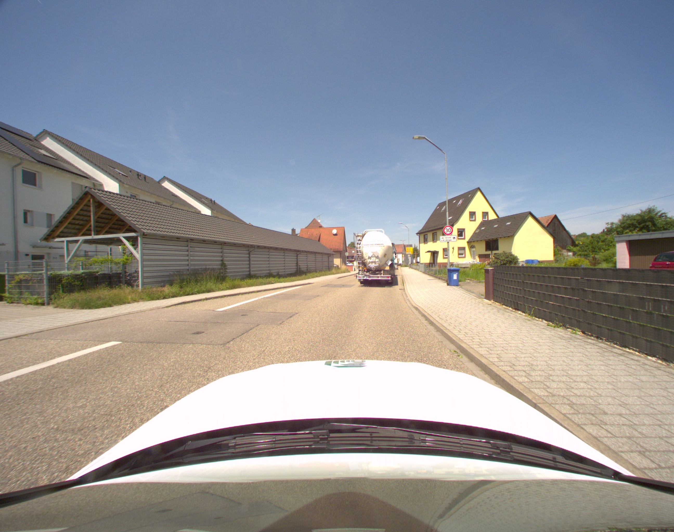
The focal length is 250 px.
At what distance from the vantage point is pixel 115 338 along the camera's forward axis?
540 centimetres

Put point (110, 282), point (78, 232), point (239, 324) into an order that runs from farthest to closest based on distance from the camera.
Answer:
1. point (78, 232)
2. point (110, 282)
3. point (239, 324)

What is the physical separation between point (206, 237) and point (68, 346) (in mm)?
10011

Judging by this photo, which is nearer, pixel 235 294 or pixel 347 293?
pixel 235 294

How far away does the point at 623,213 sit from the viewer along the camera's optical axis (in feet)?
175

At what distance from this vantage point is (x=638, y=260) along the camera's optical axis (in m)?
17.2

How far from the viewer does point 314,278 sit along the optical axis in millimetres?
26210

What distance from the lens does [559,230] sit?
52.1m

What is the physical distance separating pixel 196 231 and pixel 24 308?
277 inches

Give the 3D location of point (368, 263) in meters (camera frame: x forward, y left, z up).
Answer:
(16.61, -1.78, 0.05)

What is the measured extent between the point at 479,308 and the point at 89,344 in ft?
31.5

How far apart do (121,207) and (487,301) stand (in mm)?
15779

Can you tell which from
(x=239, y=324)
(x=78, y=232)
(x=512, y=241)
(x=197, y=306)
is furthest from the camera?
(x=512, y=241)

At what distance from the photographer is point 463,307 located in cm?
800

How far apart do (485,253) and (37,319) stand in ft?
135

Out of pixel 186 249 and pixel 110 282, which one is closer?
pixel 110 282

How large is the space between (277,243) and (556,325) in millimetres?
20622

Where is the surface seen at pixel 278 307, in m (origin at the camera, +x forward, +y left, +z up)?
(9.07, 2.29, -1.54)

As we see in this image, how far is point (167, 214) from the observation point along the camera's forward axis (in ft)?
45.8

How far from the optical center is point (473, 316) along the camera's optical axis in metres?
6.64

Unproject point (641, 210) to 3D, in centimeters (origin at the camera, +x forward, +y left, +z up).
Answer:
(5192, -6179, 1102)

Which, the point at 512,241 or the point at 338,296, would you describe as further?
the point at 512,241

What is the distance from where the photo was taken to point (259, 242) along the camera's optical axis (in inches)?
778
